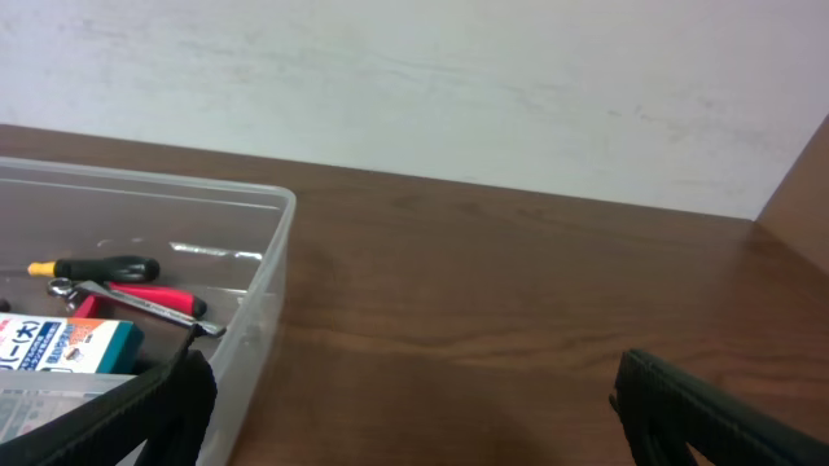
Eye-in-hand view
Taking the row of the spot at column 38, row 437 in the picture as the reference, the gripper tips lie above it.
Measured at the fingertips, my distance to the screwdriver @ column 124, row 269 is 32 centimeters.
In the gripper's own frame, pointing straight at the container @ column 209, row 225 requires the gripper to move down.
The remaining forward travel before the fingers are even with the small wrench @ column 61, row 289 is 19 centimeters.
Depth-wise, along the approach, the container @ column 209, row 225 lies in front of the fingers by 23 centimeters.
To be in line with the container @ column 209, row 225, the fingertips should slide 16 centimeters left.
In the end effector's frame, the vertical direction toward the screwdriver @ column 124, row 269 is down.
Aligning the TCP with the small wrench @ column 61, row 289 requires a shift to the left.
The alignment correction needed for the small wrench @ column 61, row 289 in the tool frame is 27 centimeters left and 10 centimeters down.
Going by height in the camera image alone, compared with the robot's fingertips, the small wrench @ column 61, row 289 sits higher.
